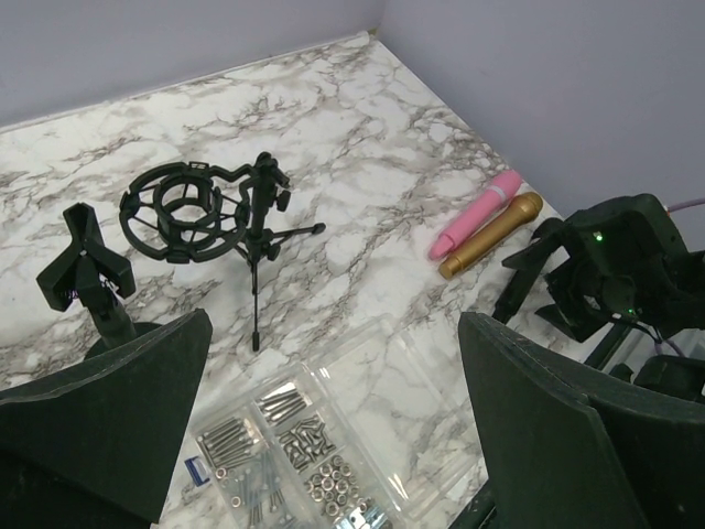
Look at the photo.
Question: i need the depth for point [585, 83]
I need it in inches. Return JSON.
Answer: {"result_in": 26.2}

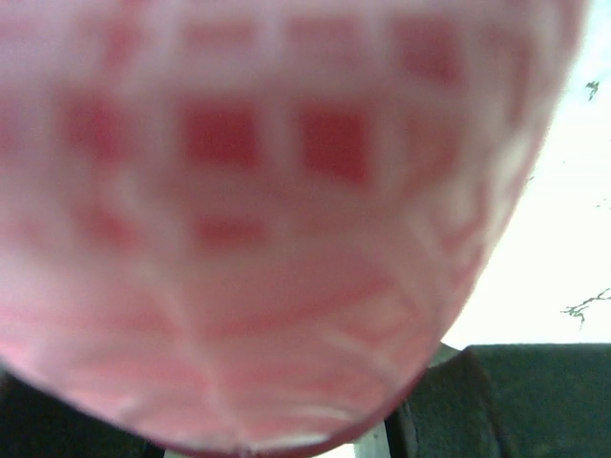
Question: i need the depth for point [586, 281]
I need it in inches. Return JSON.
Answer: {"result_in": 4.0}

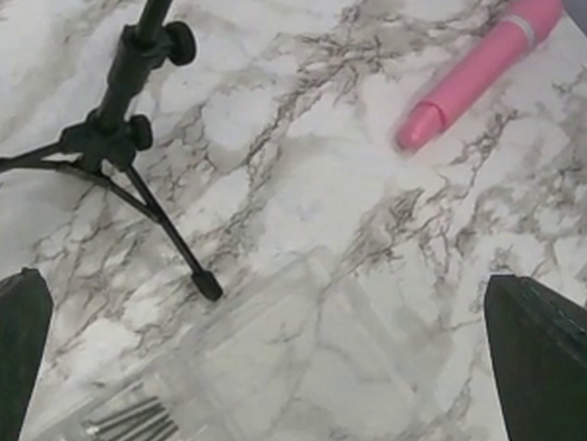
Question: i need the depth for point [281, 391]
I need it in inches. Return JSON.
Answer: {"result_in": 19.1}

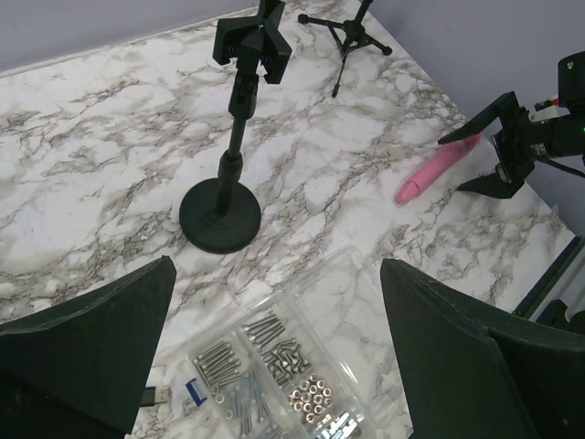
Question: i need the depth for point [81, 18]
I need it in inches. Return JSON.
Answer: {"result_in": 20.1}

